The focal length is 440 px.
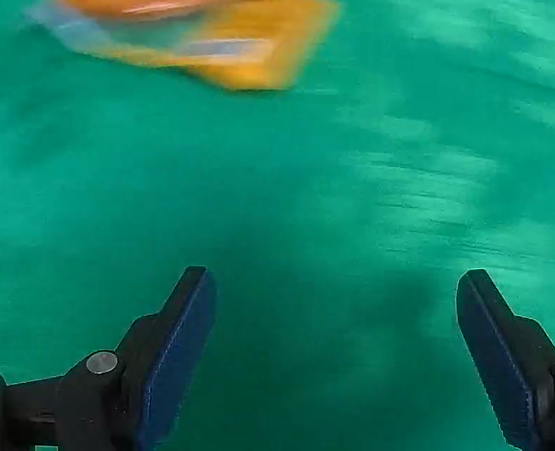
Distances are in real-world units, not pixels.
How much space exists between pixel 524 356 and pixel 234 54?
0.17 m

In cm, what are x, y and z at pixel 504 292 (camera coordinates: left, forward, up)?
(-7.7, 13.6, -2.5)

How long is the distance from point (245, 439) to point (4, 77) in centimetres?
20.1

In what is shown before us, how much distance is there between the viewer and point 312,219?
15.1 centimetres

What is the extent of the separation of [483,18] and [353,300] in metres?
0.17

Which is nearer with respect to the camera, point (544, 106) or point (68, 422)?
point (68, 422)

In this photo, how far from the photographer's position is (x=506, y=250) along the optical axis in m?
0.14

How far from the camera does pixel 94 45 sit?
19.4cm

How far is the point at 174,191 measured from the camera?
6.16 inches

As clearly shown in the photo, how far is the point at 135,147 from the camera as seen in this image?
0.543 feet

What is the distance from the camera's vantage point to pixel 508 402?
0.243 feet

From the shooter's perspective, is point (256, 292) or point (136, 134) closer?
point (256, 292)

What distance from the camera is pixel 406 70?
18.3 centimetres

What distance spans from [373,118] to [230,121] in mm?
58

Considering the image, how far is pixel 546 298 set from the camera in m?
0.13

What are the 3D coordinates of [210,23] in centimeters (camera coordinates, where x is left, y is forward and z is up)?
(3.5, 19.8, 9.8)

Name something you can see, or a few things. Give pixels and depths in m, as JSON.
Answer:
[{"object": "green bench", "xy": [339, 188], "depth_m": 0.156}]
